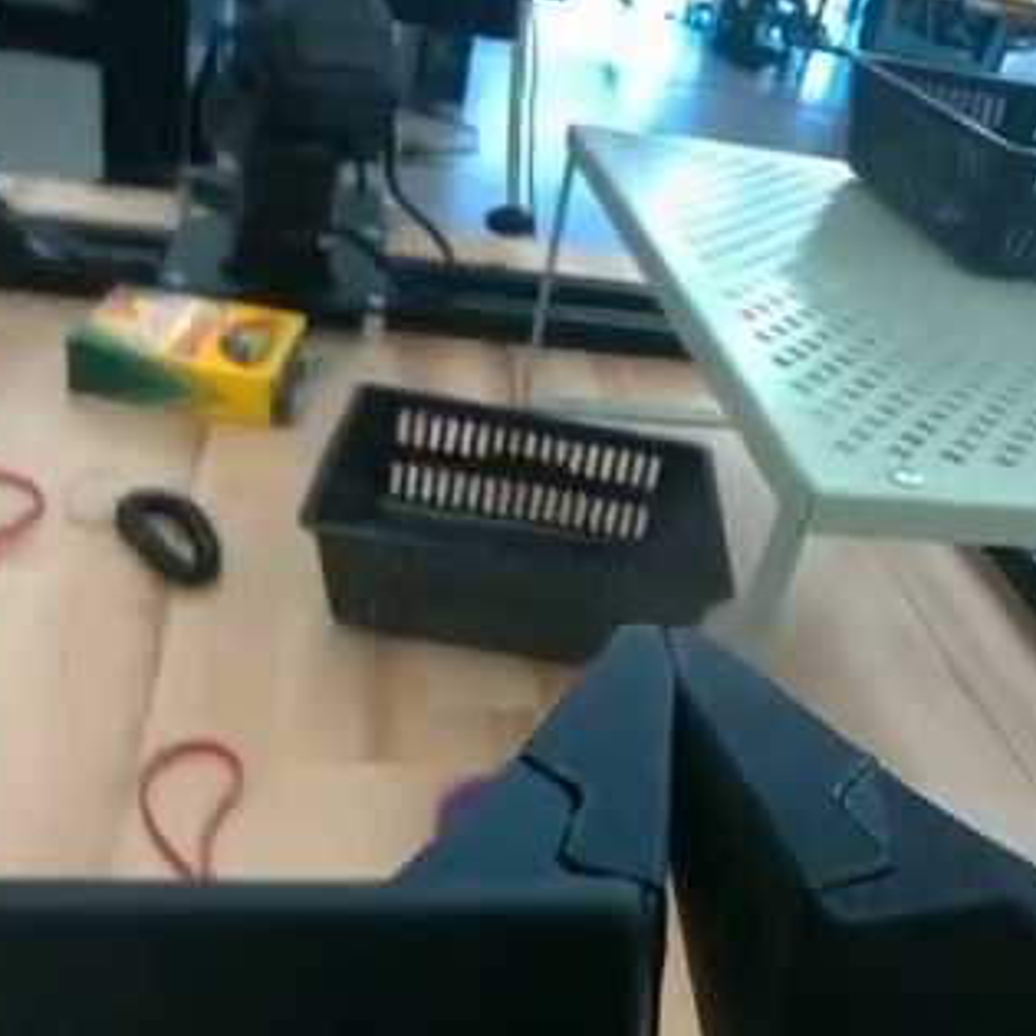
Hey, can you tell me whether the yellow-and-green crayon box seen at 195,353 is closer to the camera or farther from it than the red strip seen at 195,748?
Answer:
Farther.
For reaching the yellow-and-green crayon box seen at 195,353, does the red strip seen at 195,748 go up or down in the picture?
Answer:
Up.
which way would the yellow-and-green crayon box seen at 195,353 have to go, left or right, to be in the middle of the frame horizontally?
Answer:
Right.
